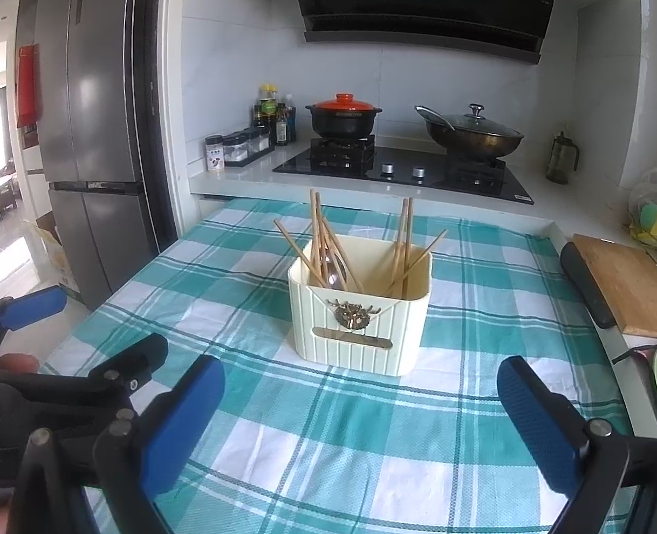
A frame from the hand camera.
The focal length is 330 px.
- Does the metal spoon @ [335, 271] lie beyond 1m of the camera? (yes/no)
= no
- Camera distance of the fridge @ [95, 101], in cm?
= 83.2
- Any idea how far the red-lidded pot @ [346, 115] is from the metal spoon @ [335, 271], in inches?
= 26.9
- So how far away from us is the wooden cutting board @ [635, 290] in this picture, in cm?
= 39.3
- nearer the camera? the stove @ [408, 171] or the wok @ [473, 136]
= wok
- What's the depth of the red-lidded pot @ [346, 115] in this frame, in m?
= 0.947
